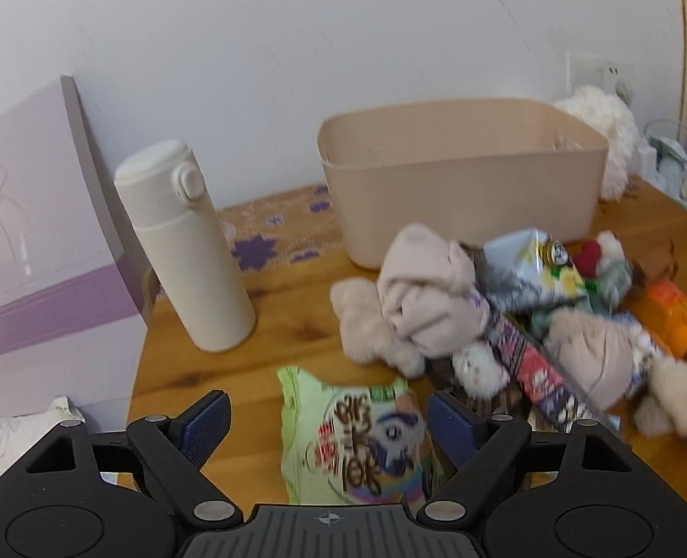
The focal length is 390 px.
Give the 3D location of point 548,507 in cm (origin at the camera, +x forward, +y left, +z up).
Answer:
(5.5, -3.8, -4.1)

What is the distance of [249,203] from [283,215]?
0.278ft

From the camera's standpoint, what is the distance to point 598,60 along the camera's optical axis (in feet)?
1.676

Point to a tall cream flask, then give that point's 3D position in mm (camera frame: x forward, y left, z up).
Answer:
(190, 249), at (272, 112, 23)

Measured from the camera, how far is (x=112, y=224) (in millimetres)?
501

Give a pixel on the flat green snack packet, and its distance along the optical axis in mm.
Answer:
(352, 443), 163 mm

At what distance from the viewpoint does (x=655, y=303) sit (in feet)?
0.740

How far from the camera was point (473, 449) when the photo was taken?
0.327 feet

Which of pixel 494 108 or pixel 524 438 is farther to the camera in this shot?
pixel 494 108

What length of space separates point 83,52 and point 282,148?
0.346 m

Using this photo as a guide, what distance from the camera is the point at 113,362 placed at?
572mm

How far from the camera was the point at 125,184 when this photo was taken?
0.232 m

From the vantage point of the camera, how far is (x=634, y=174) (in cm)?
49.1

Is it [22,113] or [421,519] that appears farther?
[22,113]

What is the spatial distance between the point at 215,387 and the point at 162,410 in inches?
2.00

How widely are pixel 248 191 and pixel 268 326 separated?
30.3 centimetres

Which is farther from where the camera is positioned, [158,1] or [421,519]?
[158,1]

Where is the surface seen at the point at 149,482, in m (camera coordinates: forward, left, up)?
(0.071, 0.043, -0.045)

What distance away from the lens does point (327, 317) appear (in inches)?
13.53
